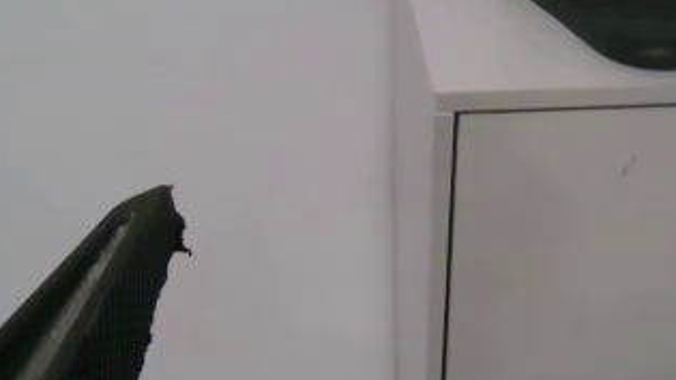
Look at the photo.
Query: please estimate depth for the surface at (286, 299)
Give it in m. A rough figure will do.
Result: roughly 0.70 meters
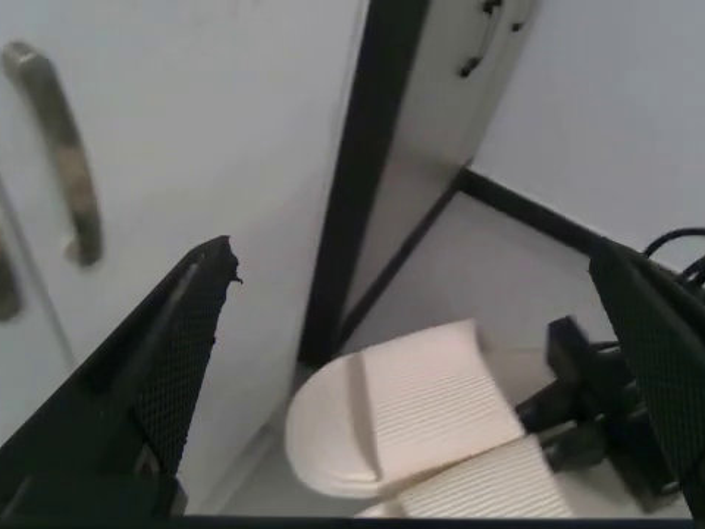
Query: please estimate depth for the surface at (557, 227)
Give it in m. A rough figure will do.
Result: roughly 1.20 meters
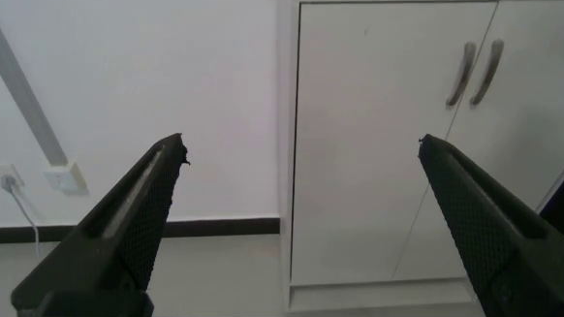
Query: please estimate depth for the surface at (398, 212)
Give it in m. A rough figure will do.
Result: roughly 0.59 meters
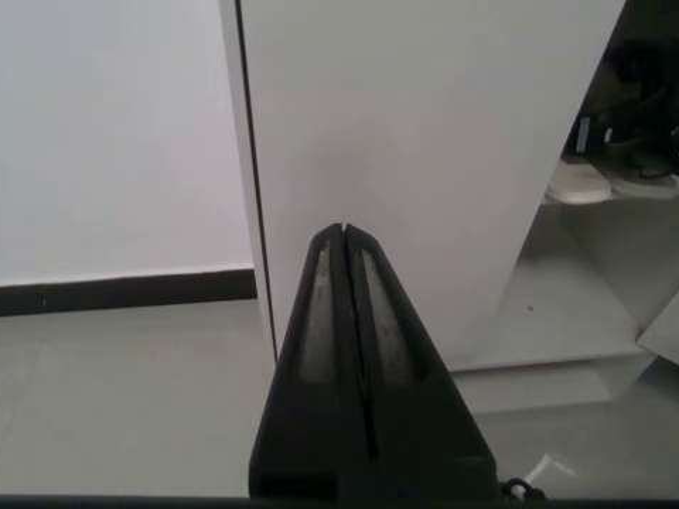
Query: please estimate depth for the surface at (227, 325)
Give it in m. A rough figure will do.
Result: roughly 0.71 meters
